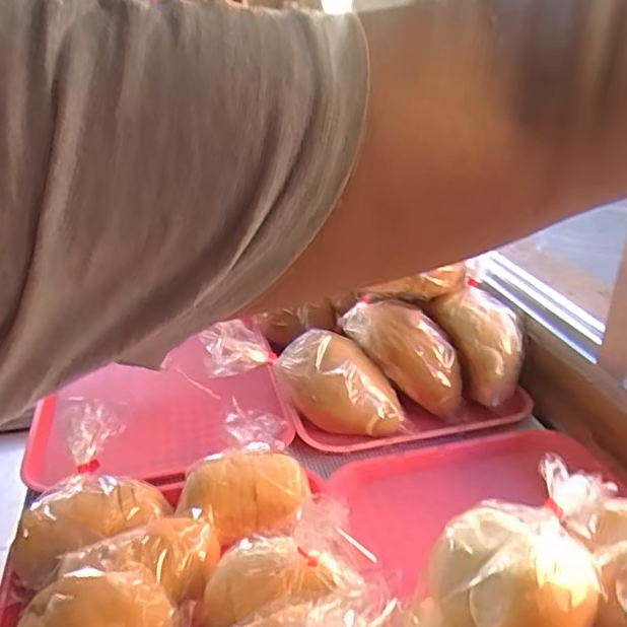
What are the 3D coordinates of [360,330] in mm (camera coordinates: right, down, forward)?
(62, 22, 775)

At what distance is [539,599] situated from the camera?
13.94 inches

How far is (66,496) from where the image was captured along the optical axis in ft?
1.829

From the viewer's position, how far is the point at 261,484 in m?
0.562

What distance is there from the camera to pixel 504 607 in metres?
0.361

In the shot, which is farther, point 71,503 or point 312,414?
point 312,414

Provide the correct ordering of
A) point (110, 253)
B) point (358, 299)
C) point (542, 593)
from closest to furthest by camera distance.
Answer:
1. point (110, 253)
2. point (542, 593)
3. point (358, 299)

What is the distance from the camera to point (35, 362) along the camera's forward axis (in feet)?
0.706

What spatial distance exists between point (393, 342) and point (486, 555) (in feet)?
1.226

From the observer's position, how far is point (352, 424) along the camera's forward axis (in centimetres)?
70.6

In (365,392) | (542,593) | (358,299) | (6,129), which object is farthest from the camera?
(358,299)

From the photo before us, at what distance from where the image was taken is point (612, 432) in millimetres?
674

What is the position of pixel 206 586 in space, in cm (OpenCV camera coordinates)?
(-8.5, 21.8, 47.4)

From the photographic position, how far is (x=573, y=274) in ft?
3.047

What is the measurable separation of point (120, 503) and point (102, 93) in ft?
1.528

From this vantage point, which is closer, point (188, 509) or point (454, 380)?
point (188, 509)

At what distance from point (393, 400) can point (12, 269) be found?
1.954ft

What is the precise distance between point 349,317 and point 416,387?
135 mm

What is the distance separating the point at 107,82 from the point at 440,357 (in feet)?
2.068

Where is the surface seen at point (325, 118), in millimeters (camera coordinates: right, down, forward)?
(3, -54, 163)

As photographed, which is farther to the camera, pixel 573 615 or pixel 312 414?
pixel 312 414

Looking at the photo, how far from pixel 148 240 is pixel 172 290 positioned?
0.018m

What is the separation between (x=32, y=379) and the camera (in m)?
0.221
